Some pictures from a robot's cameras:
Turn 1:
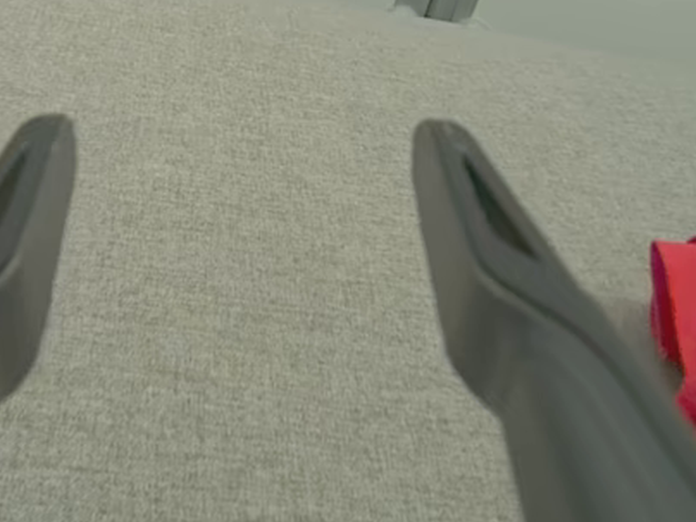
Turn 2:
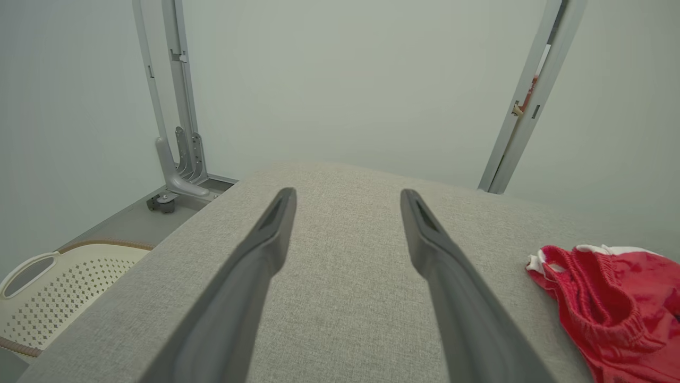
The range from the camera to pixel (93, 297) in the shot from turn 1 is 23.6 cm.
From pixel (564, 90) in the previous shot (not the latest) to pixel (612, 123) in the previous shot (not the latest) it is 3.1 cm.
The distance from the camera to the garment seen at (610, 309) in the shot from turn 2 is 20.5 cm.
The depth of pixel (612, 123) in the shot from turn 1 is 40.1 cm.
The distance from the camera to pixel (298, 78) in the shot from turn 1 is 35.4 cm.
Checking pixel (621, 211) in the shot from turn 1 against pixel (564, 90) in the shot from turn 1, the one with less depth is pixel (621, 211) in the shot from turn 1.
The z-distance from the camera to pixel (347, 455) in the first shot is 22.8 cm.
